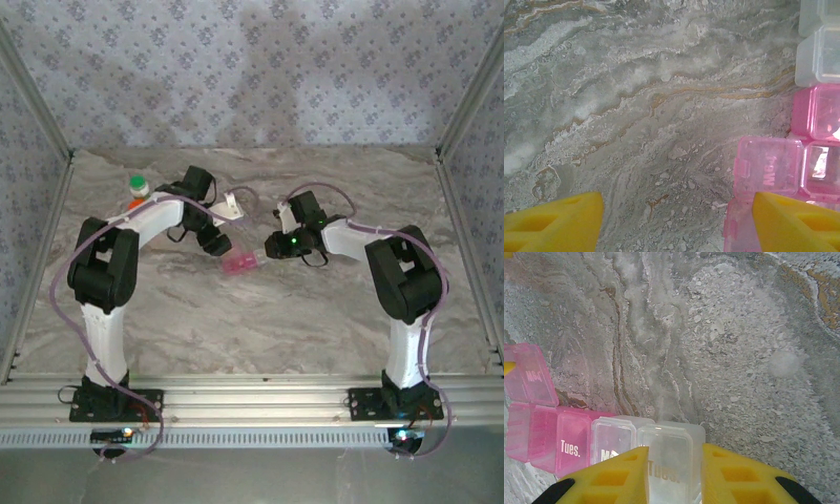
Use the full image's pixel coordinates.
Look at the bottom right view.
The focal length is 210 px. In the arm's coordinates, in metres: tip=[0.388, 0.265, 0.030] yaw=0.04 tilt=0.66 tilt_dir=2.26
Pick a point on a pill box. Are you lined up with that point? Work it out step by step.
Pill box: at (609, 441)
Where the gripper would land if lowered straight down: (675, 455)
Error right in the picture: about -0.035 m
Error up in the picture: about 0.004 m
Picture right, in the arm's axes = (cos(yaw), sin(yaw)) = (cos(0.04), sin(0.04)) = (0.999, 0.040)
Picture up, in the arm's axes = (-sin(yaw), cos(yaw)) = (-0.040, 0.999)
Move = error right * picture right + error up * picture up = -0.035 * (0.999, 0.040) + 0.004 * (-0.040, 0.999) = (-0.035, 0.003) m
New position = tip + move = (0.388, 0.265) + (-0.035, 0.003) = (0.353, 0.268) m
Distance to move = sqrt((-0.035)^2 + 0.003^2) = 0.035 m
Lined up (within 0.02 m)? 0.035 >= 0.02, so no
